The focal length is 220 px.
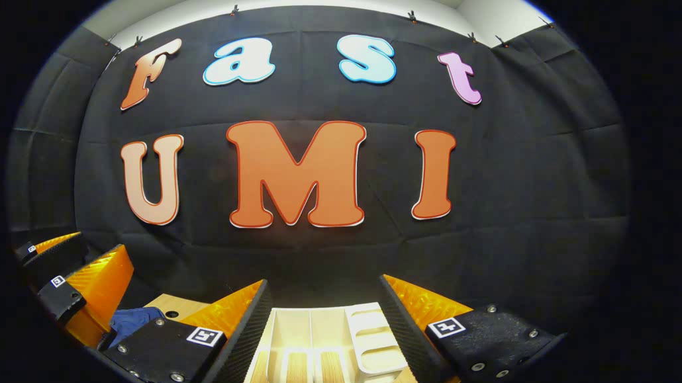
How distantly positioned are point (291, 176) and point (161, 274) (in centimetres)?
60.0

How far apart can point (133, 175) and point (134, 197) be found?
81mm

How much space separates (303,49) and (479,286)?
1155 mm

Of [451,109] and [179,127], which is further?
[451,109]

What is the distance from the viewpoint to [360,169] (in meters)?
0.529

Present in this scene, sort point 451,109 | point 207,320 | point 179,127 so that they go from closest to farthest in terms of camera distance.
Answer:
point 207,320
point 179,127
point 451,109

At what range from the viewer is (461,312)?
8.0 centimetres

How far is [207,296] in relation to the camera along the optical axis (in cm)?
54.8

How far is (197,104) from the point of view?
445 mm

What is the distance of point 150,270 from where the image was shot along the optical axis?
0.453 m

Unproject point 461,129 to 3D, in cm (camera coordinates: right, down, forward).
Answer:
(38.7, -21.8, 57.1)

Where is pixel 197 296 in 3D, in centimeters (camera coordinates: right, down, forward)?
(-49.0, 43.1, 53.5)

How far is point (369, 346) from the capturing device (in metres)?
0.302

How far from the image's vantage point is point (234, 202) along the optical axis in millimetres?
498

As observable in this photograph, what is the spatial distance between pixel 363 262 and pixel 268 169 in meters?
0.392

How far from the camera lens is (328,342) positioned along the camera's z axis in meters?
0.416

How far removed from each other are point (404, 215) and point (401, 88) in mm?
407

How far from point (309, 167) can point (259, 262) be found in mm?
339

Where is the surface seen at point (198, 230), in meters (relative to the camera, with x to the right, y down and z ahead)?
(-0.399, 0.129, 0.497)

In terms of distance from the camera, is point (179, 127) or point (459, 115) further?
point (459, 115)

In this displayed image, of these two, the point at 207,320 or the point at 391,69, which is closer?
the point at 207,320

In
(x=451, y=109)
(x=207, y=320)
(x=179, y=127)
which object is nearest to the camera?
(x=207, y=320)

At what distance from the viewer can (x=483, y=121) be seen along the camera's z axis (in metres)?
0.588
